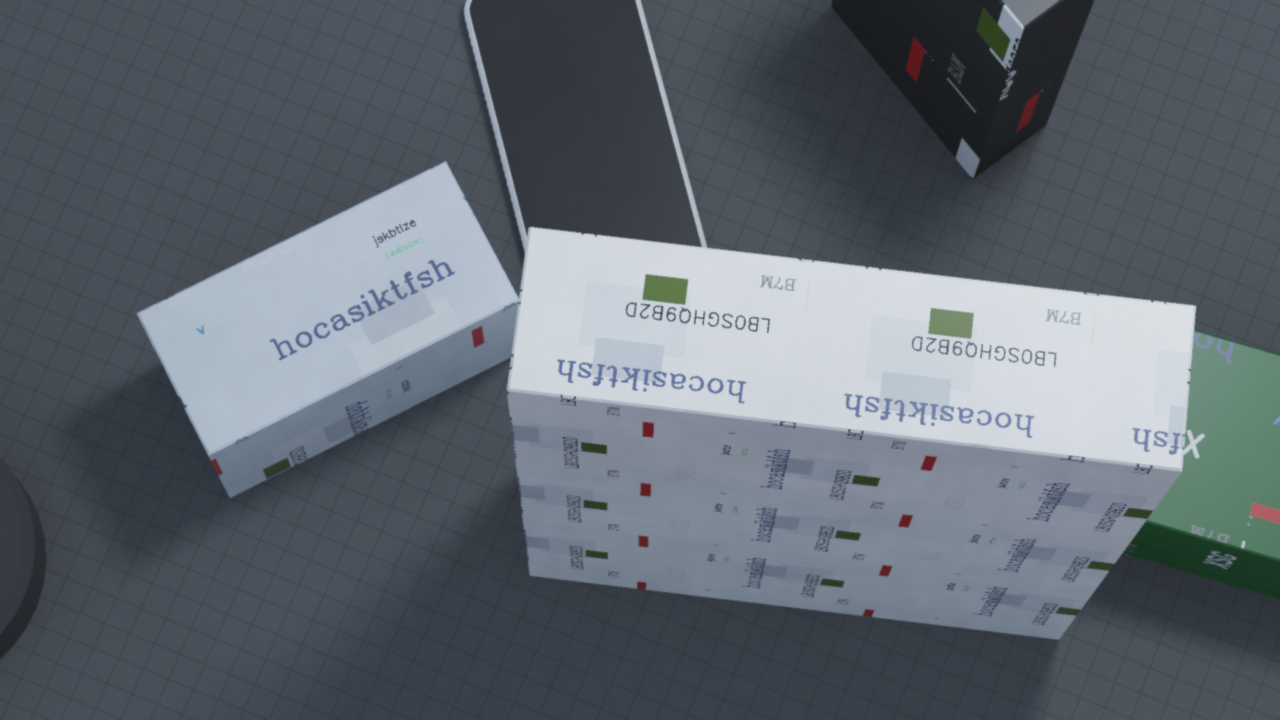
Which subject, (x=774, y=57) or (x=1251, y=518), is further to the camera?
(x=774, y=57)

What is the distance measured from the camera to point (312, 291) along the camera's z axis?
1.29 m

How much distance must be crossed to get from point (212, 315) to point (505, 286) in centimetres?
11.0

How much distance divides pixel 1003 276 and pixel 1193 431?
0.383 ft

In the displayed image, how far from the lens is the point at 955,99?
132.9 centimetres

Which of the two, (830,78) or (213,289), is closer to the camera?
(213,289)

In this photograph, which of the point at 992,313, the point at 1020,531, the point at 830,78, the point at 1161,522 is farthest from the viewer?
the point at 830,78

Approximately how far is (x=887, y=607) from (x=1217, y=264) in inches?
7.81

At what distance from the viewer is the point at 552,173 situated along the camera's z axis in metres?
1.37

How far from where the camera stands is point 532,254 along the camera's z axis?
1.06m

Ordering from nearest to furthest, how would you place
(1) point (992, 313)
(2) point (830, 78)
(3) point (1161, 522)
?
1. (1) point (992, 313)
2. (3) point (1161, 522)
3. (2) point (830, 78)

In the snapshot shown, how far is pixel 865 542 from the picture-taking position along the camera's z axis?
1.20 metres

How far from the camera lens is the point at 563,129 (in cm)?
137.3

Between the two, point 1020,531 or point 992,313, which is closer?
point 992,313

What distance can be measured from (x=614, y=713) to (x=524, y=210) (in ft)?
0.66

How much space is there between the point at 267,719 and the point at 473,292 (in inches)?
7.30

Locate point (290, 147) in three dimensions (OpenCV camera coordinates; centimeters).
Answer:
(-14.0, -8.5, 137.9)

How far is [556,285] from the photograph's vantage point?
105.5 cm

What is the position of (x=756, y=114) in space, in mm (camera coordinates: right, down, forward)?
(47, -99, 1384)

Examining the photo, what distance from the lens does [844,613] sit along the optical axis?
133.3 cm

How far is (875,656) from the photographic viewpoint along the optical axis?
1.33m

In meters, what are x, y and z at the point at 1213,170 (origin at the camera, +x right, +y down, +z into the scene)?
(0.230, -0.076, 1.380)

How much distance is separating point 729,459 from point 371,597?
0.28m
